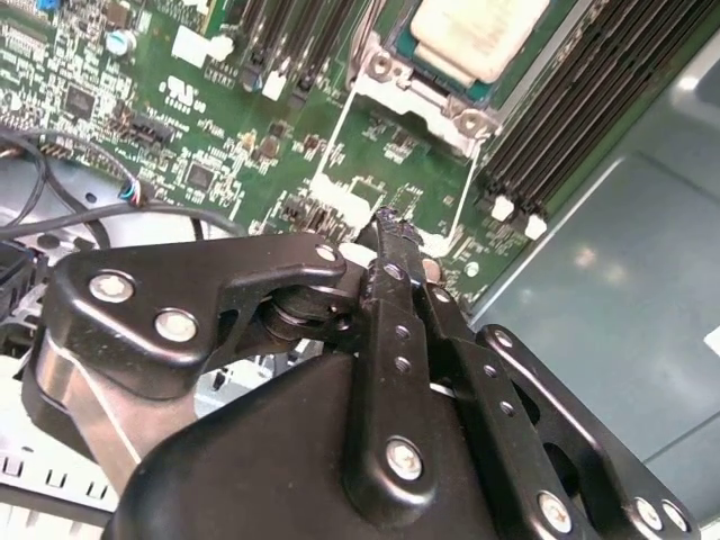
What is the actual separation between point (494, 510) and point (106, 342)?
0.207 ft

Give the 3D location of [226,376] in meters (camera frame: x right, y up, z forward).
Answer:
(-0.052, -0.043, 0.175)

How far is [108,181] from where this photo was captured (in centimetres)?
22.7

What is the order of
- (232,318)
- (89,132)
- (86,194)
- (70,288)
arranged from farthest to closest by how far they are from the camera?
(86,194)
(89,132)
(232,318)
(70,288)

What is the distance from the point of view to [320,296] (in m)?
0.108

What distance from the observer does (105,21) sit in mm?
178

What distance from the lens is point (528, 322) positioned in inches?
8.45

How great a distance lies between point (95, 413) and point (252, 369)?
4.73 inches

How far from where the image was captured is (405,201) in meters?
0.222

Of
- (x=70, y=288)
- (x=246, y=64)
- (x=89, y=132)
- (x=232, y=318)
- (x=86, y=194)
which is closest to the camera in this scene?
(x=70, y=288)

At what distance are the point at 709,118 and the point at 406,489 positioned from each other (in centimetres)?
19.2

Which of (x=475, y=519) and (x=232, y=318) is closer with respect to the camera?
(x=475, y=519)

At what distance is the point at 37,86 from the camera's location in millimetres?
191

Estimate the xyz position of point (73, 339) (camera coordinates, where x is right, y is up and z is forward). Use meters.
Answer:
(-0.041, -0.010, 0.064)

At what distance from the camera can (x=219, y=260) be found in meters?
0.089

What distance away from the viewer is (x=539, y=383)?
0.347 ft

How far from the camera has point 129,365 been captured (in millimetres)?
64

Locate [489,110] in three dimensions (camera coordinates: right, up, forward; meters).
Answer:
(0.058, 0.069, 0.196)

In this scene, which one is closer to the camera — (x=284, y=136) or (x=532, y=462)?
(x=532, y=462)

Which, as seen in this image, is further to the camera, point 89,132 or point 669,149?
point 89,132

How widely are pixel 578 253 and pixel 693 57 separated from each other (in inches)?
3.69

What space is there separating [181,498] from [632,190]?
20.4 cm

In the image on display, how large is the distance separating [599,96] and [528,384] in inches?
5.88
